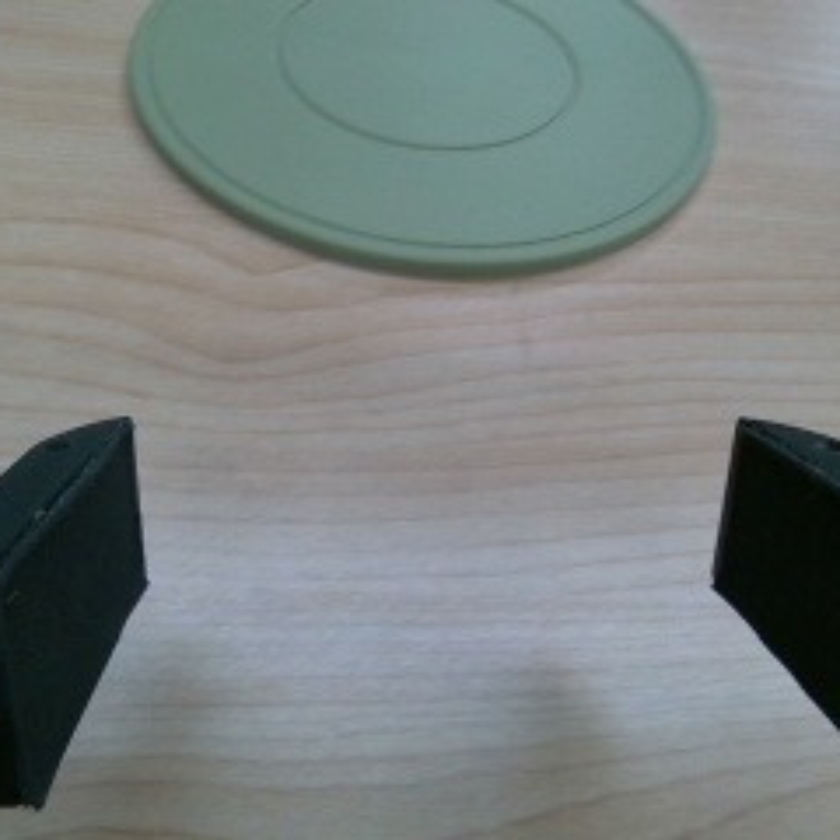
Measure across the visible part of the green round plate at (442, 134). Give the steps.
Actual span ≈ 14.4 cm
Opposite edges: (152, 136), (712, 136)
Span in pixels = 712 − 152 = 560 px
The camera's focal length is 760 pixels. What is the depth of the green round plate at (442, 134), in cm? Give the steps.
Depth = focal length × actual span ÷ span in pixels = 760 × 14.4 ÷ 560 = 19.5 cm
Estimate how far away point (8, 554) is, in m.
0.066
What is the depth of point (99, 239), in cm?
16.7
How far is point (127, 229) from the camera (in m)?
0.170
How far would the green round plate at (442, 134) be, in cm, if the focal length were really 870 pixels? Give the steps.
Depth = focal length × actual span ÷ span in pixels = 870 × 14.4 ÷ 560 = 22.4 cm
